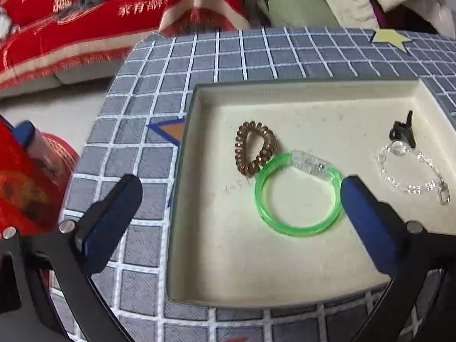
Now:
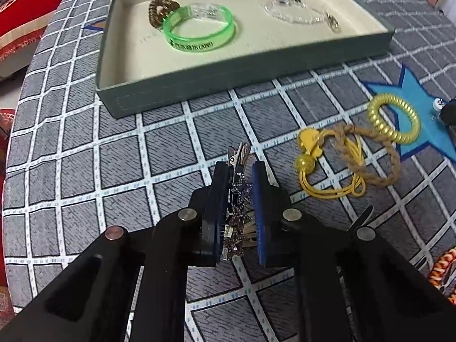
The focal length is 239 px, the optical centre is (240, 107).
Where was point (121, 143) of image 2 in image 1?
[188, 329]
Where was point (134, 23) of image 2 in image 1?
[215, 148]
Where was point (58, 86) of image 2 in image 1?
hidden
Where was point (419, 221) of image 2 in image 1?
out of view
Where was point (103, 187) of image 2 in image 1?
out of view
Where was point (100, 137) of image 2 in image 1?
[165, 315]
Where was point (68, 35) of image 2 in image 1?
[129, 130]
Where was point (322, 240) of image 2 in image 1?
on the gripper
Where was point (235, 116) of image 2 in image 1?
[315, 329]
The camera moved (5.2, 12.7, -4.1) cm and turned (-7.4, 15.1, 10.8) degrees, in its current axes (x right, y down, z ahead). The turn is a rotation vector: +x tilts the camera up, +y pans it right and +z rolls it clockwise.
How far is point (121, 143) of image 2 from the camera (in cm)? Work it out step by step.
Match in image 1: (188, 329)
Lens distortion: too large to triangulate
Estimated depth ~ 16.5 cm
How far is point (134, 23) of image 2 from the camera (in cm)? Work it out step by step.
Match in image 1: (215, 148)
Lens distortion: too large to triangulate
Estimated depth ~ 26.3 cm
